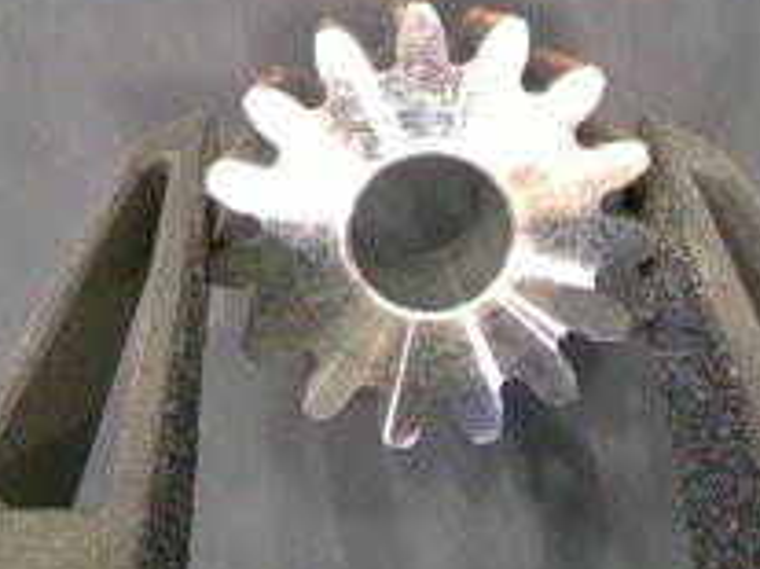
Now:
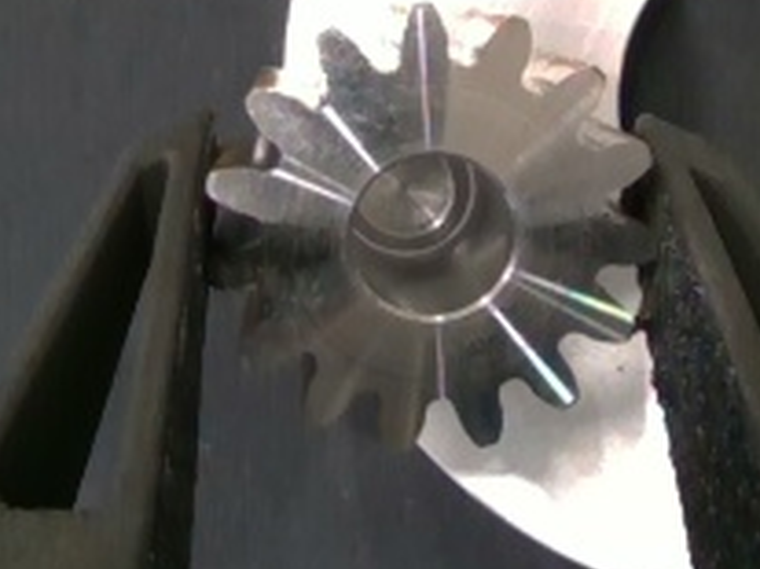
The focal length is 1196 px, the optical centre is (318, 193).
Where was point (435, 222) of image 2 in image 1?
moved
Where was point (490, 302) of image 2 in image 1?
moved
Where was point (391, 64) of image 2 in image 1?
moved
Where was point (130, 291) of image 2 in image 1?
on the gripper
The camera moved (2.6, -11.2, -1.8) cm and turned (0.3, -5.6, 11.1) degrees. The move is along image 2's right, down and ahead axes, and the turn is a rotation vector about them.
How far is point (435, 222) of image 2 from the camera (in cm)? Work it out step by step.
Same point in image 1: it moved, so can't triangulate
Depth by eye ≈ 11.4 cm
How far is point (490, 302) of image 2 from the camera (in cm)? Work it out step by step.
Same point in image 1: it moved, so can't triangulate
Depth by eye ≈ 11.5 cm
